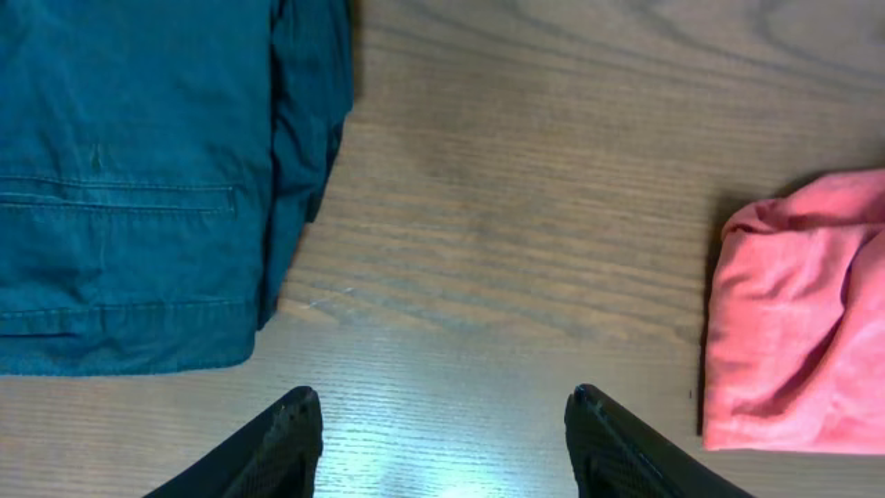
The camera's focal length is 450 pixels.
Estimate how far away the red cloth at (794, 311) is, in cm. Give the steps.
Real span ≈ 18.2 cm
Edge pixels: (794, 194), (794, 450)
Span in the image = 450 − 194 = 256 px
Distance from the camera = focal length × real span / span in the image = 450 × 18.2 / 256 = 32.0 cm
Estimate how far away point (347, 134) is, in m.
0.317
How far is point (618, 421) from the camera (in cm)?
7.4
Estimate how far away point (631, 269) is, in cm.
32.4
